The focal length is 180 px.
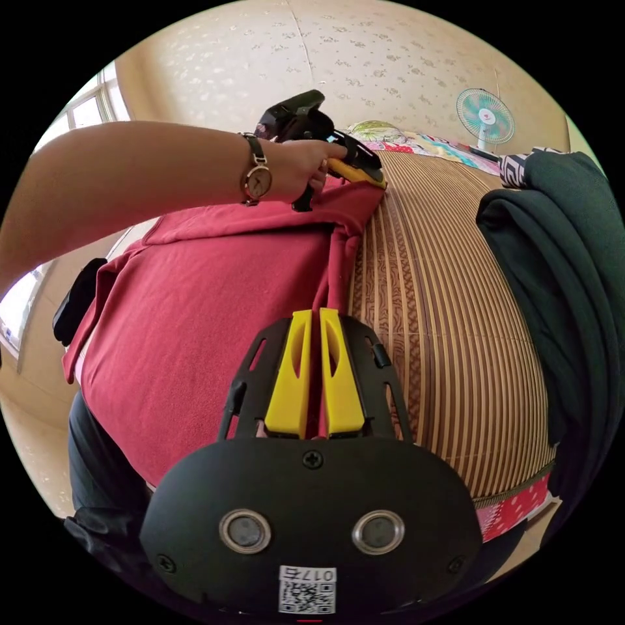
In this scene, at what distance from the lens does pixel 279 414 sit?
6.4 cm

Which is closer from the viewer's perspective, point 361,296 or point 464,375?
point 464,375

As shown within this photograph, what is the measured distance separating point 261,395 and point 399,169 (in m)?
0.57

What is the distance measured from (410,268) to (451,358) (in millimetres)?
103

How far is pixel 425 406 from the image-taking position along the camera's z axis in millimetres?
110

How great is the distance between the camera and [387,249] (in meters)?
0.20

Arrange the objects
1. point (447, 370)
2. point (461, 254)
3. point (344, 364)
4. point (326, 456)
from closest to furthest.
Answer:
point (326, 456), point (344, 364), point (447, 370), point (461, 254)

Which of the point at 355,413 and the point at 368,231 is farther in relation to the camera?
the point at 368,231

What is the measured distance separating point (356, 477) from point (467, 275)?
21.9 centimetres

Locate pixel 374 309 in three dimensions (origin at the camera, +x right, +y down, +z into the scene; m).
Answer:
(0.057, -0.009, 0.162)

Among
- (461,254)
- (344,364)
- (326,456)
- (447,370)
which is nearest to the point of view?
(326,456)

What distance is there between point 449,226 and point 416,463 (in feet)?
0.97

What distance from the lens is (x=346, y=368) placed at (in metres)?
0.08

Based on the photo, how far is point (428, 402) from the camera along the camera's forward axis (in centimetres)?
11.1

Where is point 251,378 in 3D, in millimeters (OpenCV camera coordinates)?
(-27, 26, 76)

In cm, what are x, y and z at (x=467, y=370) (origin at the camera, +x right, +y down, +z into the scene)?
(12.6, 4.2, 11.3)

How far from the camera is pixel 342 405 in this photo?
6.7cm

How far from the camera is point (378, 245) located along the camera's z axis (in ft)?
0.67

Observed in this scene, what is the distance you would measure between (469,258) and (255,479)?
0.891ft

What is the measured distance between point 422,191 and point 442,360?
0.34 metres

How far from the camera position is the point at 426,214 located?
224 millimetres

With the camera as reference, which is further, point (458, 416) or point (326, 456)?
point (458, 416)

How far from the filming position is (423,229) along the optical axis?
0.21 m
